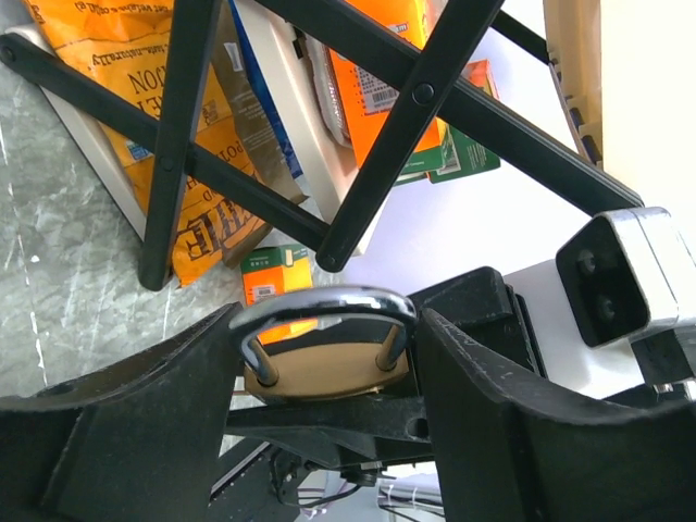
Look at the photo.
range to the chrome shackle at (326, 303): 9.7 cm
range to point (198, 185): 41.5 cm
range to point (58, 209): 36.1 cm
